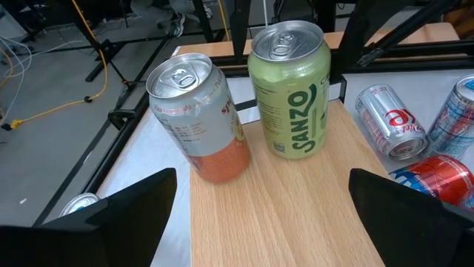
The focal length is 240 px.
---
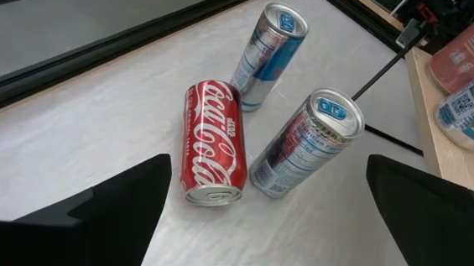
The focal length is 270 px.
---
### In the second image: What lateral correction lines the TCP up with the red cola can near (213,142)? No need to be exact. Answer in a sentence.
To be in line with the red cola can near (213,142), the fingertips should slide 0.04m left.

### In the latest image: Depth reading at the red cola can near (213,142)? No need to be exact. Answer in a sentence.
The red cola can near (213,142) is at a depth of 0.25m.

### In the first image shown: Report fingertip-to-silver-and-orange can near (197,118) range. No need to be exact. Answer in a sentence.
Distance from the claw tips to the silver-and-orange can near (197,118) is estimated at 0.09m.

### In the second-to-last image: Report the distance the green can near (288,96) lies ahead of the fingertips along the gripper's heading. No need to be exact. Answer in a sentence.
The fingertips would come level with the green can near (288,96) after a forward move of 0.09m.

